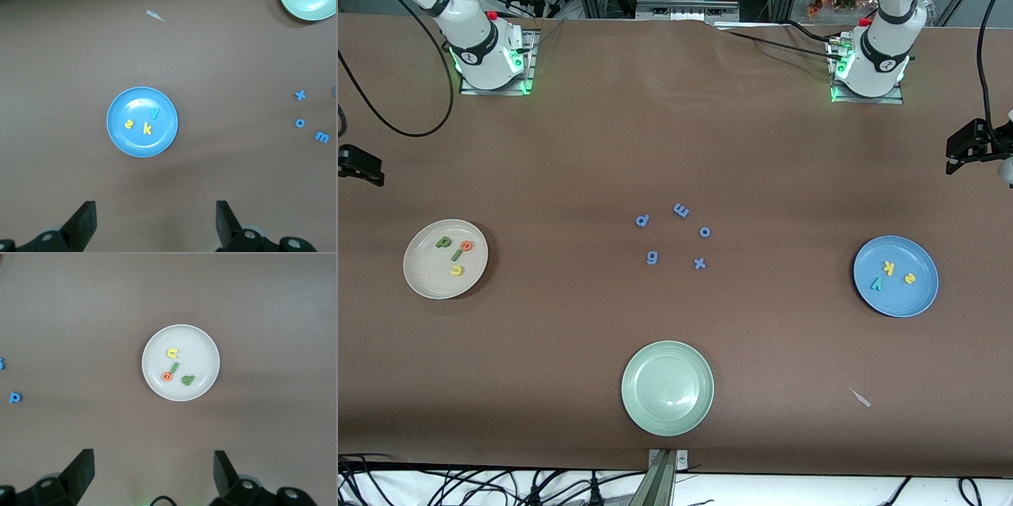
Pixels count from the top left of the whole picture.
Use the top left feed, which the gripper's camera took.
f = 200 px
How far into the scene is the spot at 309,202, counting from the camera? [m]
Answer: 0.626 meters
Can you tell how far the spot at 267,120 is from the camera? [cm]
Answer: 59.1 centimeters
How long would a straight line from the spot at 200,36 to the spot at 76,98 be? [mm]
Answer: 389 millimeters
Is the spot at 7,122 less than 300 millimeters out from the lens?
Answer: no
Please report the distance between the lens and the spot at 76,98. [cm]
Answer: 57.9 centimeters
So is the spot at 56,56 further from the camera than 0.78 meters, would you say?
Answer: no
